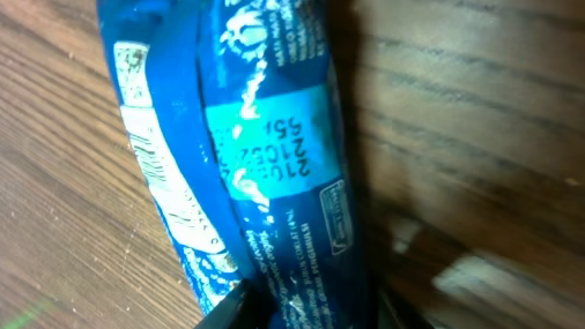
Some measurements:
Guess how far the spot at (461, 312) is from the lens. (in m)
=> Roughly 0.085 m.
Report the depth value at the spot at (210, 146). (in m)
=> 0.072 m or so.
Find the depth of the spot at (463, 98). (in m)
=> It's about 0.069 m away.
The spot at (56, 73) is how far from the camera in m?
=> I'd estimate 0.132 m.
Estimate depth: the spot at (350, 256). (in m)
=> Looks like 0.079 m.
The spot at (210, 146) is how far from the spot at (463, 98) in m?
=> Approximately 0.048 m.
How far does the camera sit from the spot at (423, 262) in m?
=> Roughly 0.086 m from the viewpoint.
